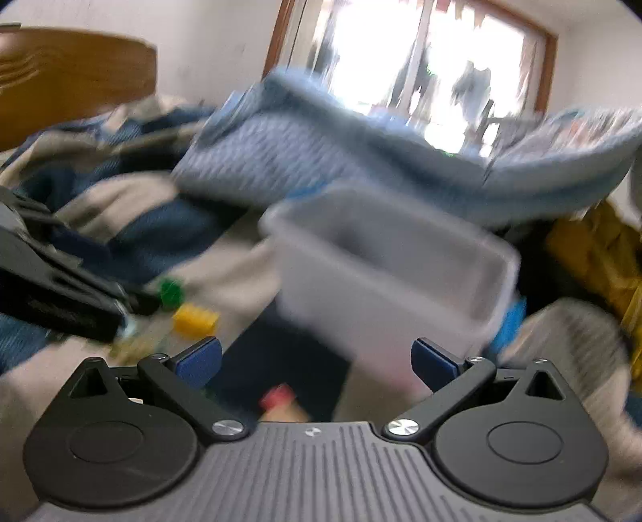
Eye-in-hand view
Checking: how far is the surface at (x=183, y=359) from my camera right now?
~9.3 cm

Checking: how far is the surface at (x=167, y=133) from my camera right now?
~62.0 cm

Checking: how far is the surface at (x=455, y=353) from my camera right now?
~24.0 cm

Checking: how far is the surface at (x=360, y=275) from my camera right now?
~26.0 cm

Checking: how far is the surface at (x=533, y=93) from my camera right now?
~173.1 cm

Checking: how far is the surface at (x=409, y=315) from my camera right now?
~24.3 cm

